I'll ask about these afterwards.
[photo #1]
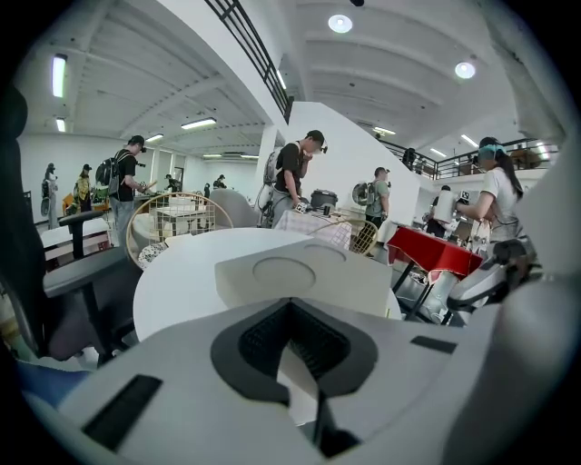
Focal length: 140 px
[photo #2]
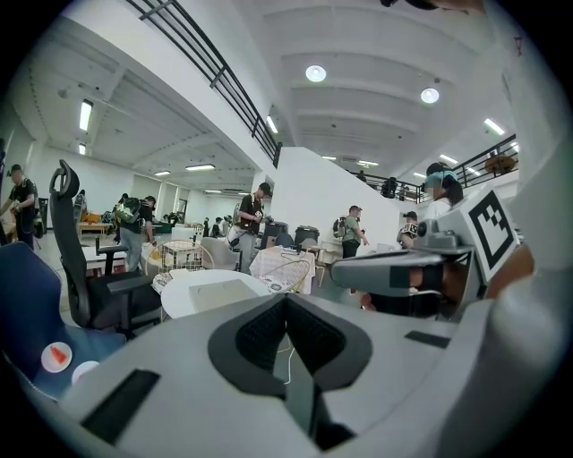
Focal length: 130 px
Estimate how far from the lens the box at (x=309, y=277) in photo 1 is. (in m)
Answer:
0.17 meters.
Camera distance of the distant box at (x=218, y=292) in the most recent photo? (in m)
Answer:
0.47 meters.
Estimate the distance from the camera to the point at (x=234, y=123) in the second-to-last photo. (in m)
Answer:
3.07 meters.
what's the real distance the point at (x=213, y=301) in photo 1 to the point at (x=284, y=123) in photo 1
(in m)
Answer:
4.12 meters.
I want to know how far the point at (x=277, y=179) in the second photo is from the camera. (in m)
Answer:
4.22 meters.
